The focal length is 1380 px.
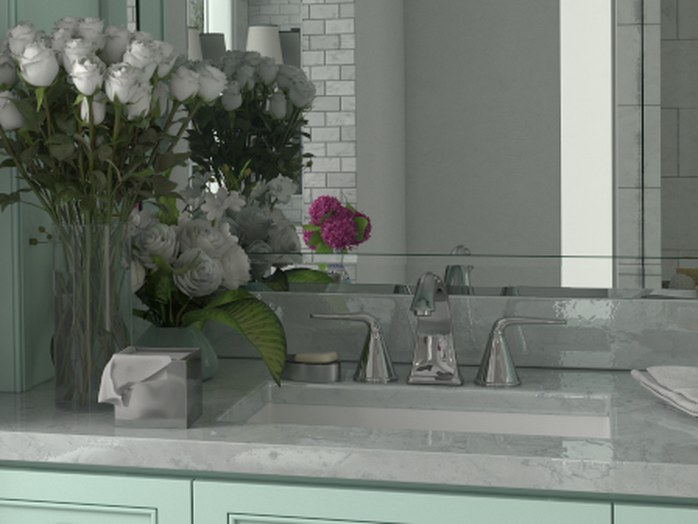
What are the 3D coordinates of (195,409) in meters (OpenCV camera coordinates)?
(-0.24, 0.23, 2.18)

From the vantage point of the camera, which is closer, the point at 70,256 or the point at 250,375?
the point at 70,256

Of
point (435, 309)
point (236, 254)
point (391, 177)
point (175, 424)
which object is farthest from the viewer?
point (391, 177)

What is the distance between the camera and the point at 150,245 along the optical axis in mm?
2399

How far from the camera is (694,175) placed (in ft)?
8.47

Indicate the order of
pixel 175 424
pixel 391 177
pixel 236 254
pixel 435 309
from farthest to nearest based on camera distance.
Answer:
pixel 391 177
pixel 236 254
pixel 435 309
pixel 175 424

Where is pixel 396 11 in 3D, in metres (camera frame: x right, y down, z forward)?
(0.09, -0.48, 2.65)

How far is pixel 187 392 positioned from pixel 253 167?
0.72 metres

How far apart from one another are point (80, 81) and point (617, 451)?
37.3 inches

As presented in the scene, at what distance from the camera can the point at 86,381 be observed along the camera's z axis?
2.22 meters

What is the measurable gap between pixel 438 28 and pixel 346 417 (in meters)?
0.75

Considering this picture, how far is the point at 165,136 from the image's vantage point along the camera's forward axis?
2213 mm

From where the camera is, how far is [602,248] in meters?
2.62

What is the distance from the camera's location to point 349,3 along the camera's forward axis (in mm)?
2662

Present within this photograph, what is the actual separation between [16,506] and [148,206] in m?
0.83

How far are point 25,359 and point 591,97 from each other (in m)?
1.14

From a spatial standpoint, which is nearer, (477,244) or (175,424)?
(175,424)

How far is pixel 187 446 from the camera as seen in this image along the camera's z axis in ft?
6.69

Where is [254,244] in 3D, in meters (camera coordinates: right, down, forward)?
(-0.19, -0.04, 2.74)

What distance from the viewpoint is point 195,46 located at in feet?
8.94

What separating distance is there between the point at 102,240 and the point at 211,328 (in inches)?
23.2

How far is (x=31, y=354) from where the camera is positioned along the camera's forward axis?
8.01ft

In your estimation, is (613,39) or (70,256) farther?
(613,39)
